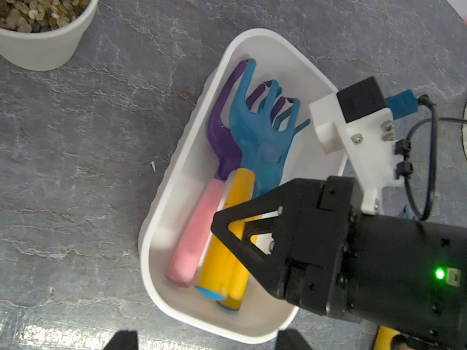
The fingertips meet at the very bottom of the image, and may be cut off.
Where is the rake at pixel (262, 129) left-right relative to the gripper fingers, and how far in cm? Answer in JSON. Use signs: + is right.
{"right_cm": 5.7}
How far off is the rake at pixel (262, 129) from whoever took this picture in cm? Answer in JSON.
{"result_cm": 26.8}
